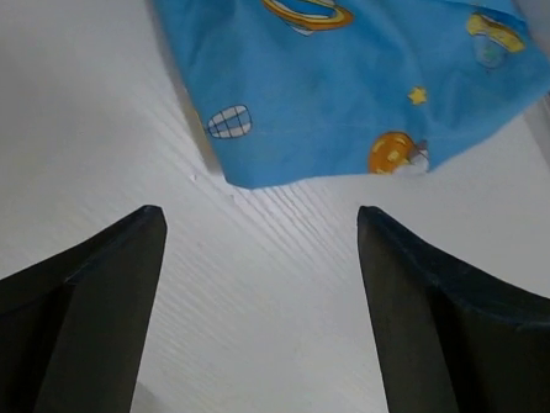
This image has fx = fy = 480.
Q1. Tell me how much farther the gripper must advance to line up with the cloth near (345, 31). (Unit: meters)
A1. 0.142

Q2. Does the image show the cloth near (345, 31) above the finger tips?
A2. yes

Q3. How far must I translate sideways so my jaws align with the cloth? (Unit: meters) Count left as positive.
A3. -0.044

